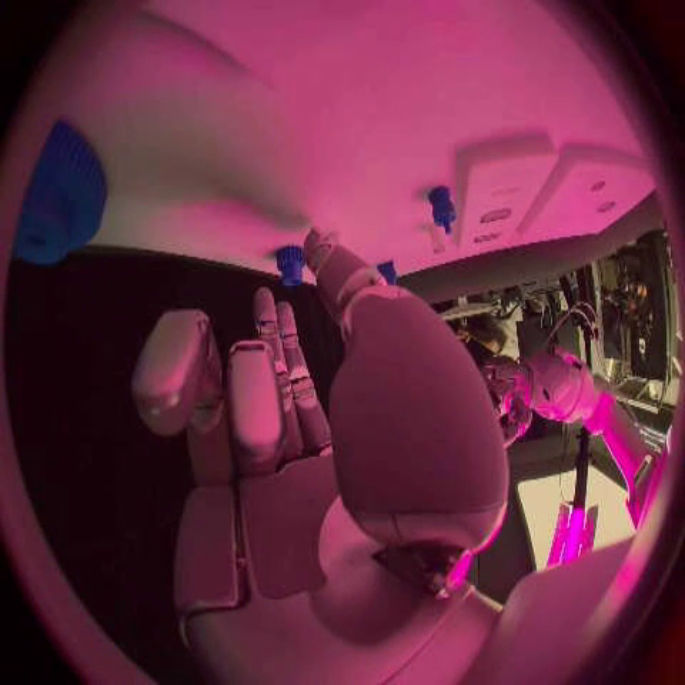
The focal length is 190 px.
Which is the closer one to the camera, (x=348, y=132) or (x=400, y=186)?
(x=348, y=132)

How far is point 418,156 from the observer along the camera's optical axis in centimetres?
6.8

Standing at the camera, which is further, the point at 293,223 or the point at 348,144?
the point at 293,223

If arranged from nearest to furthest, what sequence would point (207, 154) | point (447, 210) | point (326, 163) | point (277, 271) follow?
1. point (207, 154)
2. point (326, 163)
3. point (447, 210)
4. point (277, 271)

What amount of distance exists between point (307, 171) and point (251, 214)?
39 mm

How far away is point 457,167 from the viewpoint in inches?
2.84

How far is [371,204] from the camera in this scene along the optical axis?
0.336 ft

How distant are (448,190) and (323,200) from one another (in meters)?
0.07

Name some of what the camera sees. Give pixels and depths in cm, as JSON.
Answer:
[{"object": "blue peg", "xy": [291, 260], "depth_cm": 13.4}]

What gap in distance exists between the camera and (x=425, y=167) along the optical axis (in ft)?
0.24

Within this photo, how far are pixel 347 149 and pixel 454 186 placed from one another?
6.9cm

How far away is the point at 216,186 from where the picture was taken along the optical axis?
64 mm

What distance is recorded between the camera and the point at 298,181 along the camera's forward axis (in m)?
0.08

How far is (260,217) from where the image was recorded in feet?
0.31

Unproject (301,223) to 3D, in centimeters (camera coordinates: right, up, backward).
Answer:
(-2.2, 6.0, -11.1)

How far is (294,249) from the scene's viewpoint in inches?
5.26

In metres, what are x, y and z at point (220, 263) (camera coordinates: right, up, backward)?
(-0.093, 0.051, -0.132)

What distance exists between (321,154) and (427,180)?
59mm
